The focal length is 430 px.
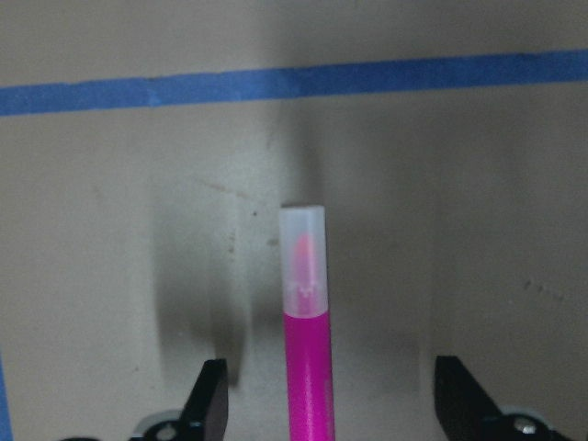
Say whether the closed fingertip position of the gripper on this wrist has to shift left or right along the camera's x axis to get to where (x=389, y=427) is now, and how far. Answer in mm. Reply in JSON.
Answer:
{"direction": "right", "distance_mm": 22}

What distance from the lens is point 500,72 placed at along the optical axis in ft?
0.468

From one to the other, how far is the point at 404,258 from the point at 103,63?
0.125 m

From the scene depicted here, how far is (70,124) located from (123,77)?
0.083 ft

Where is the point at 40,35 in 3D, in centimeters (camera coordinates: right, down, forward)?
(-8.8, -6.5, 14.6)

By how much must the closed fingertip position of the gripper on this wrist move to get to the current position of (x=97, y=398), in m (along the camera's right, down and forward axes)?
(-0.088, 0.010, 0.003)

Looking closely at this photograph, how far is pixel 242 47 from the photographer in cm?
14.5

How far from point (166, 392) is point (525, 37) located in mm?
179

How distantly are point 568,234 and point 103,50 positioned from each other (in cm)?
17.3

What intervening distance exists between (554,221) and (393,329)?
6.7cm

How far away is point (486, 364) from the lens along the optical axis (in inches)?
6.10

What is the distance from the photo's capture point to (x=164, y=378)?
161mm

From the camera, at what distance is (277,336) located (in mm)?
157

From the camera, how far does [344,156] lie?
0.148 meters

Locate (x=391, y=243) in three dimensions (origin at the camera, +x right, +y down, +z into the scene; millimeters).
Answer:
(34, 7, 151)

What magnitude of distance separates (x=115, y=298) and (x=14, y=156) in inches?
2.44

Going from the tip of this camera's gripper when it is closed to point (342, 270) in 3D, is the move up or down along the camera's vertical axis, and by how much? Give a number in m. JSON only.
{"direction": "up", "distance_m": 0.040}

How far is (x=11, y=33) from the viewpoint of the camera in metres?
0.147

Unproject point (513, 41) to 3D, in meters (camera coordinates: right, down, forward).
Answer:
(0.072, -0.060, 0.141)

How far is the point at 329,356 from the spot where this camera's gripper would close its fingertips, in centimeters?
1.1

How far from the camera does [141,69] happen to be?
0.481ft

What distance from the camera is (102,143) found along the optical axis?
150 millimetres
